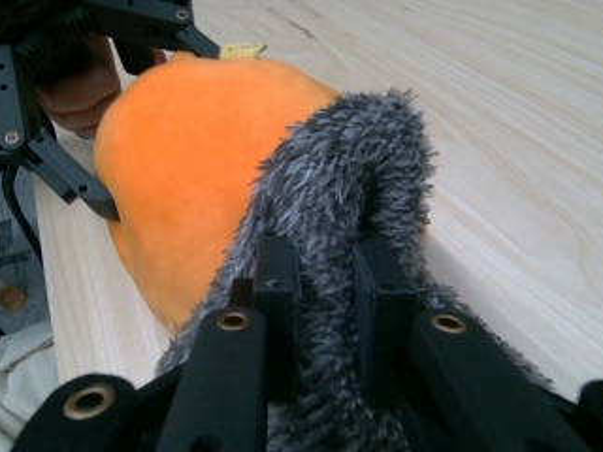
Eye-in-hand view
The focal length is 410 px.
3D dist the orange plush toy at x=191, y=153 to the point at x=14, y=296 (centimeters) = 121
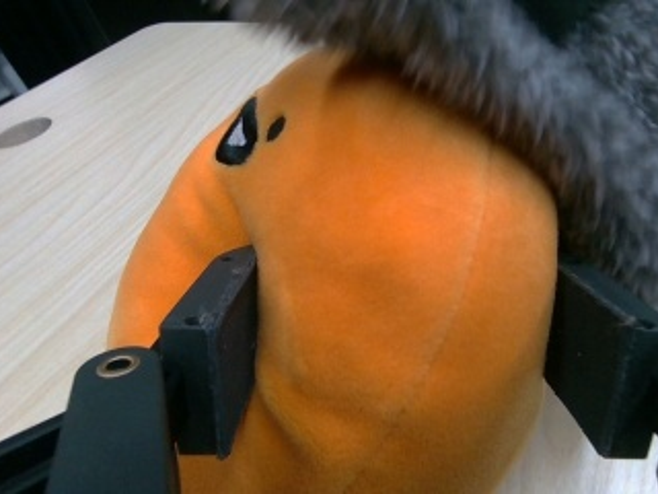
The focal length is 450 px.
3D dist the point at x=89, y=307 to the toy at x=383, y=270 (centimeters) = 20
